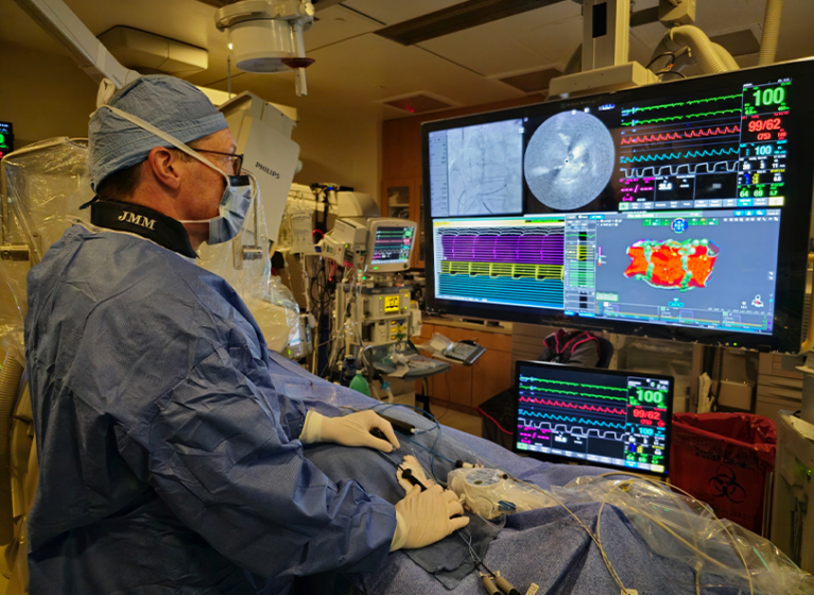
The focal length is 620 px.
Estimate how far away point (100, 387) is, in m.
0.856
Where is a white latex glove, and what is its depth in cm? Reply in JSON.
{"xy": [348, 430], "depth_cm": 128.6}
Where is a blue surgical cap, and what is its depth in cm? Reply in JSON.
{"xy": [153, 109], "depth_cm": 104.9}
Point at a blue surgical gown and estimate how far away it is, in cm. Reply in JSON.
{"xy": [172, 436], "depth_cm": 85.4}
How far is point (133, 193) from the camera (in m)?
1.029
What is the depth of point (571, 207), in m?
1.226
